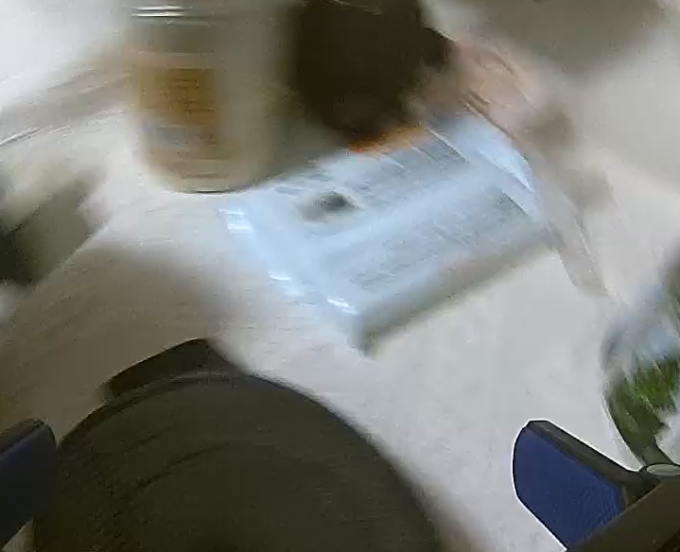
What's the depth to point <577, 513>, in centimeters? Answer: 10.8 centimeters
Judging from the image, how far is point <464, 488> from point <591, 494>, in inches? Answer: 4.6 inches
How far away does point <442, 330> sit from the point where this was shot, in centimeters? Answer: 26.1 centimeters
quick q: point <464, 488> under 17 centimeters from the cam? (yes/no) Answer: no
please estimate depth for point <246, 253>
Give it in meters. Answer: 0.285 meters
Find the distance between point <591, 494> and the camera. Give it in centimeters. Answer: 10.4 centimeters
